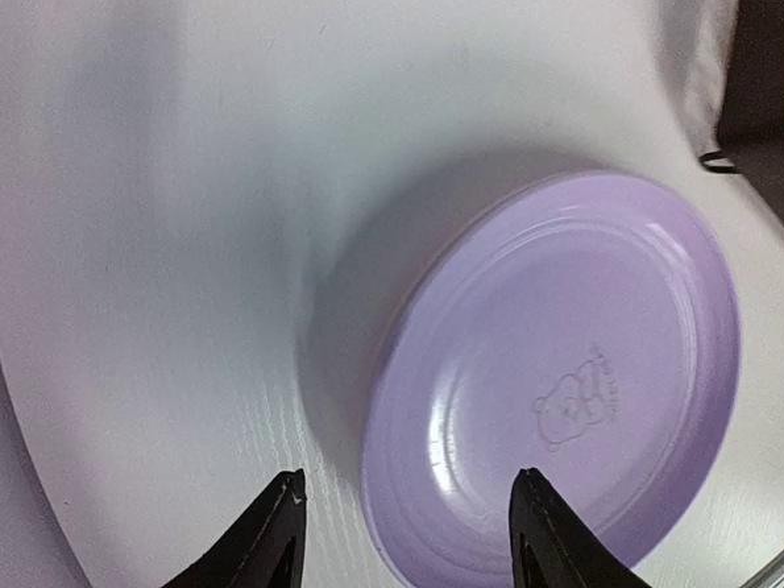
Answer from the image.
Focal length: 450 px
the lilac plate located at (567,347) fingertip range:
10 centimetres.
